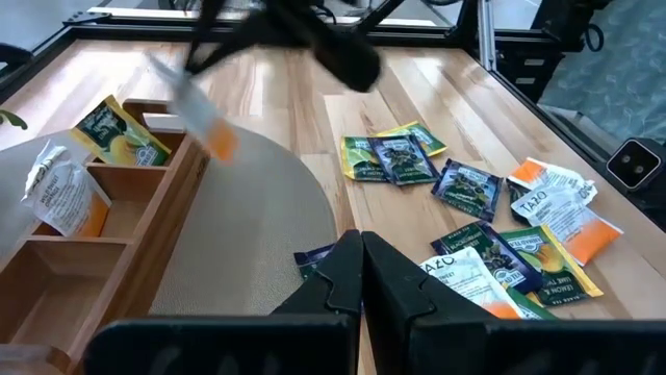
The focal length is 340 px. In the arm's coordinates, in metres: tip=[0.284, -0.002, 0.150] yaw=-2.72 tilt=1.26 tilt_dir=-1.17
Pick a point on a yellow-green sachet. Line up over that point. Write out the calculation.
Yellow-green sachet: pixel (114, 135)
Going straight down, the gripper lands: below the image
Gap right in the image ≈ -0.206 m
Gap up in the image ≈ 0.193 m
Image right, in the arm's axes = (cos(yaw), sin(yaw)) = (cos(-2.72), sin(-2.72)) = (-0.912, -0.409)
Image up, in the arm's axes = (-sin(yaw), cos(yaw)) = (0.409, -0.912)
Move = gap right × image right + gap up × image up = -0.206 × (-0.912, -0.409) + 0.193 × (0.409, -0.912) = (0.267, -0.092) m
Target = tip + move = (0.284, -0.002) + (0.267, -0.092) = (0.551, -0.094) m
Distance to move = √(0.267² + (-0.092)²) = 0.282 m
Lined up to begin with (within 0.02 m)? 0.282 ≥ 0.02, so no
